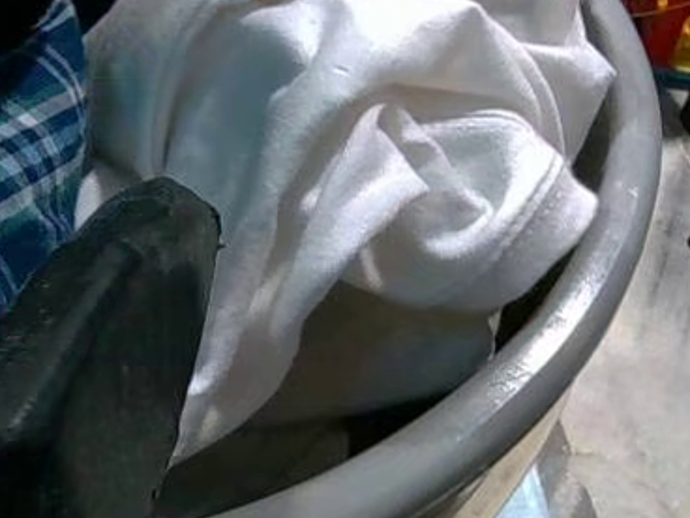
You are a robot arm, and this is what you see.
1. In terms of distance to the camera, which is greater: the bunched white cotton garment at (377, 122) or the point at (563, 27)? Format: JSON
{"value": "point at (563, 27)"}
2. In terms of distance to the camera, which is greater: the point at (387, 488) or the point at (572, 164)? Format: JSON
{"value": "point at (572, 164)"}
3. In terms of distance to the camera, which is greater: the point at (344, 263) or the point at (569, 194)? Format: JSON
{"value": "point at (569, 194)"}
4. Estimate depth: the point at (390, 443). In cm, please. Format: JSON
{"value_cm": 14}
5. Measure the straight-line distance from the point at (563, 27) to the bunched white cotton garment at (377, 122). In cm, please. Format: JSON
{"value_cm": 8}
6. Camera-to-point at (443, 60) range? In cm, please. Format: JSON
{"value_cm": 15}
